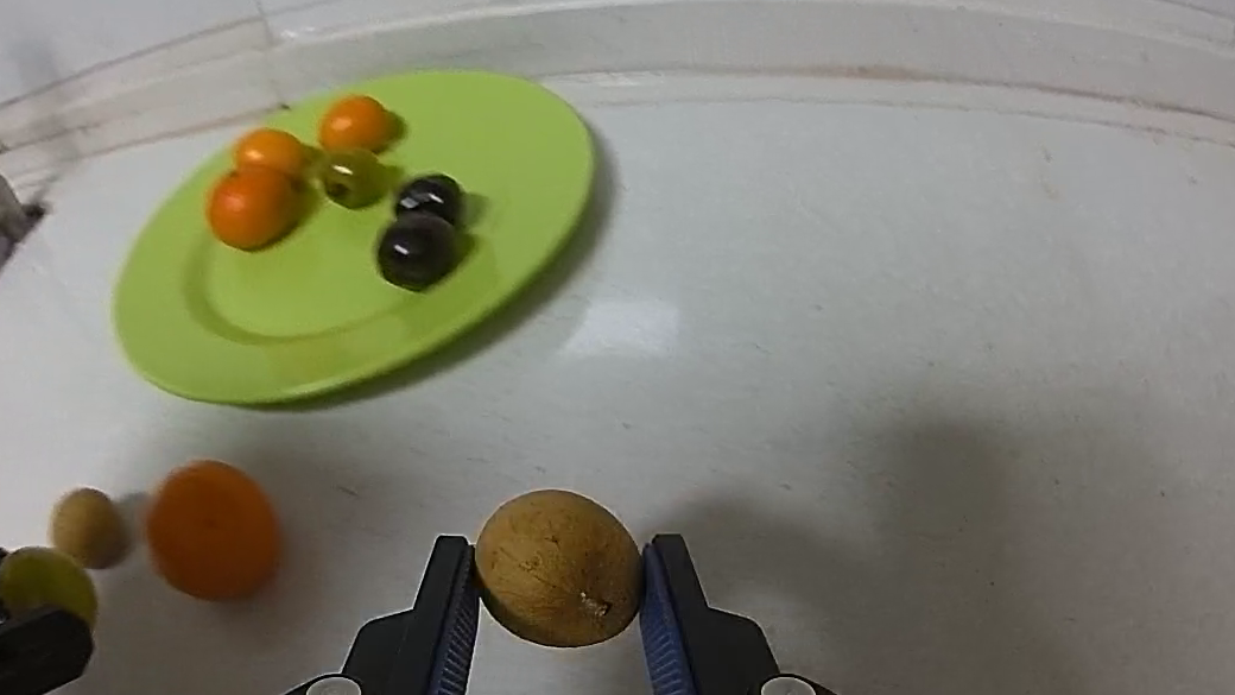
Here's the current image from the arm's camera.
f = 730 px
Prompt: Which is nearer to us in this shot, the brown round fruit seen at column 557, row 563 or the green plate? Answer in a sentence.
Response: Of the brown round fruit seen at column 557, row 563 and the green plate, the camera is closer to the brown round fruit.

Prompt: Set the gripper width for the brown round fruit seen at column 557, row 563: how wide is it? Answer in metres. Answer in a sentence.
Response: The estimated width of the brown round fruit seen at column 557, row 563 is 0.025 m.

